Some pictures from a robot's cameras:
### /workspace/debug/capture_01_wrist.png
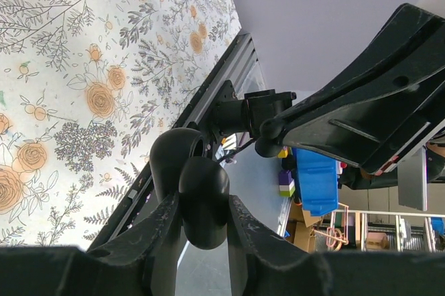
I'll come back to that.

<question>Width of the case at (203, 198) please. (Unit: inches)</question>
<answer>About 0.9 inches.</answer>
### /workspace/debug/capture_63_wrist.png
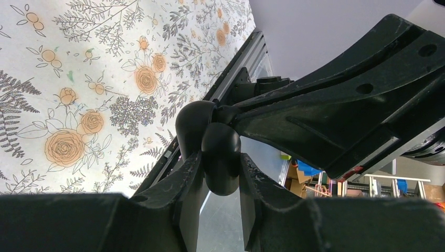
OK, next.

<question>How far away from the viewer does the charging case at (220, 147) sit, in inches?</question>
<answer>About 4.9 inches.</answer>
